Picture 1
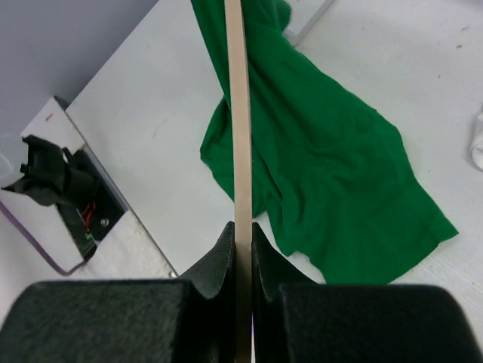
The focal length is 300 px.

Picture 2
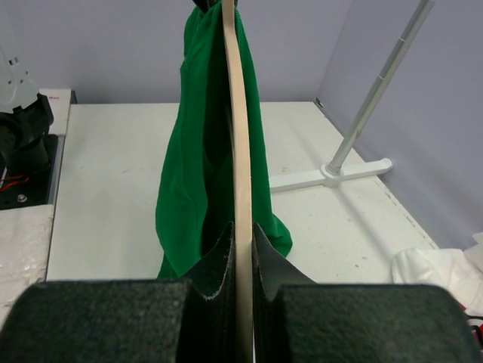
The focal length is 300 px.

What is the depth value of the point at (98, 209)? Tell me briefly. Roughly 51.9 cm from the viewpoint.
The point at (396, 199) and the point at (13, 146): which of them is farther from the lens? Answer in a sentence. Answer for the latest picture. It would be the point at (396, 199).
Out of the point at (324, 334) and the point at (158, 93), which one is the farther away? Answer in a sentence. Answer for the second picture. The point at (158, 93) sits farther back.
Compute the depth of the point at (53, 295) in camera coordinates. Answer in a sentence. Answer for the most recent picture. The depth is 3.4 cm.
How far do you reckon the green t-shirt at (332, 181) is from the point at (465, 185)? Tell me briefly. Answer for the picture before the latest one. Around 14.9 cm.
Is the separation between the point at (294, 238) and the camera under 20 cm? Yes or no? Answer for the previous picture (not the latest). no
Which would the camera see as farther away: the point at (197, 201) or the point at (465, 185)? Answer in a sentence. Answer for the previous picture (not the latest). It's the point at (197, 201).
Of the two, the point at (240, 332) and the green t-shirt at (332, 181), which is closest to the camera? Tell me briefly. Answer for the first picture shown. Going with the point at (240, 332).
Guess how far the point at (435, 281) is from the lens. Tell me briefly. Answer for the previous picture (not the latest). Estimated at 32.3 cm.
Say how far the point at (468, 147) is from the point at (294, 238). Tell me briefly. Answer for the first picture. Around 23.2 cm.
